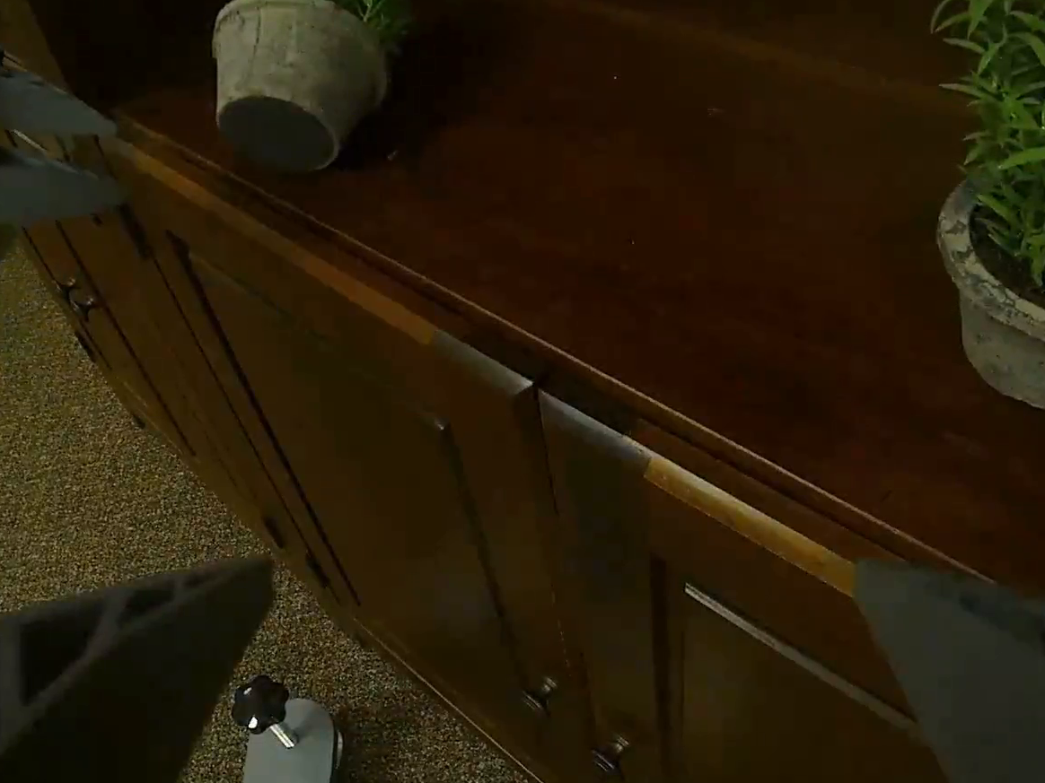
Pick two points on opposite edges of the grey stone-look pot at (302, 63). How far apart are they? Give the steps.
Actual size ≈ 9.0 cm
Edge pixels: (217, 86), (389, 75)
Size in pixels = √((389 − 217)² + (86 − 75)²) = 172 px
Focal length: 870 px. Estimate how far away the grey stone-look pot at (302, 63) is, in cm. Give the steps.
Depth = focal length × actual size ÷ size in pixels = 870 × 9.0 ÷ 172 = 45.5 cm
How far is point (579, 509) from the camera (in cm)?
39.0
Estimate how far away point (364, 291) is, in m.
0.422
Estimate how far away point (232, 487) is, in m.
1.047
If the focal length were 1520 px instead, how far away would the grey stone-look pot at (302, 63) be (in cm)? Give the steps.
Depth = focal length × actual size ÷ size in pixels = 1520 × 9.0 ÷ 172 = 79.5 cm
